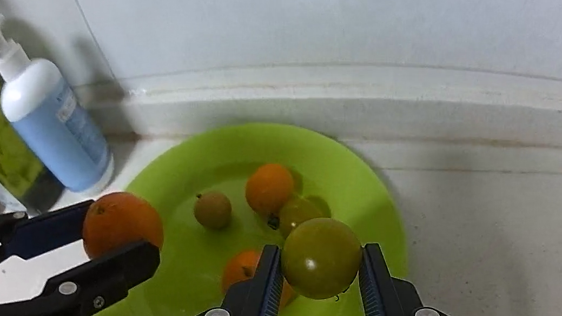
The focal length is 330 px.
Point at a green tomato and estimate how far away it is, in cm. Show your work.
Location: (321, 265)
Opposite edges: (300, 295), (340, 220)
Apparent size = √((340 - 300)² + (295 - 220)²) = 85 px
Actual size ≈ 3.0 cm
Depth = focal length · actual size / apparent size = 330 · 3.0 / 85 = 11.6 cm
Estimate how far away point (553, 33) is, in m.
0.18
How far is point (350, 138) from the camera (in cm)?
27.3
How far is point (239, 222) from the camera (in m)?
0.23
